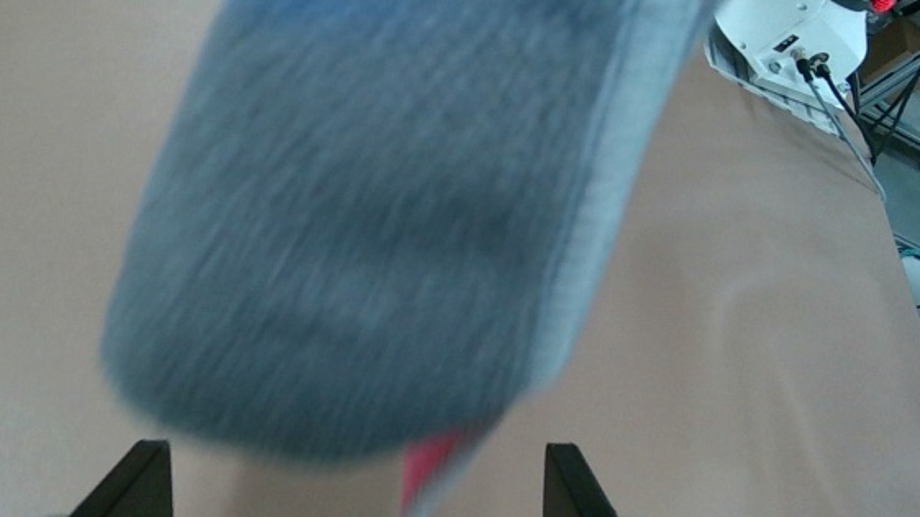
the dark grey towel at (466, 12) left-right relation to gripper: right
